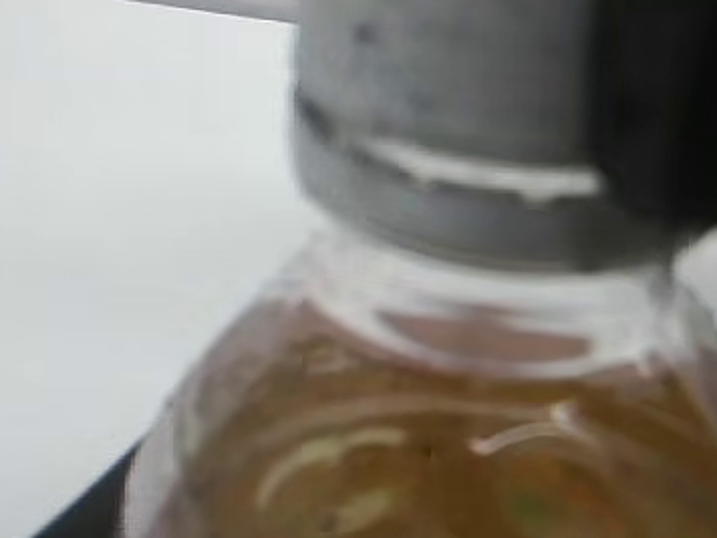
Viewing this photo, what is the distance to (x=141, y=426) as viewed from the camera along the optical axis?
1.113ft

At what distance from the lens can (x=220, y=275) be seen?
1.365 ft

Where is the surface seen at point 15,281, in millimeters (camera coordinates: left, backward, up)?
(138, -413, -4)

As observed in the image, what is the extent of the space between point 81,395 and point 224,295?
0.07m

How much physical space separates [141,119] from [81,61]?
0.10 metres

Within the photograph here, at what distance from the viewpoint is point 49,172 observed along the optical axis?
49.3 cm

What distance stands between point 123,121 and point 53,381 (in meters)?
0.22

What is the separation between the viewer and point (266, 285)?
1.346 feet

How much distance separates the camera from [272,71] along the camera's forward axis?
23.90 inches

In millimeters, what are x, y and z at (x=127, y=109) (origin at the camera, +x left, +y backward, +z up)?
(128, -558, 89)

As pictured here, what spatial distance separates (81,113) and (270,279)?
200 millimetres

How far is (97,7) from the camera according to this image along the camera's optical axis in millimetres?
707

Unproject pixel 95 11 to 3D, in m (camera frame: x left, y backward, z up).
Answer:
(0.182, -0.698, 0.180)

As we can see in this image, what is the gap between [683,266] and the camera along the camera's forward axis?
0.42 metres

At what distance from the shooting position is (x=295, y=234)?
1.454ft

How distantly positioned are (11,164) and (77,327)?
0.15 m

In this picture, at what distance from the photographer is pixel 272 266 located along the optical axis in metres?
0.42
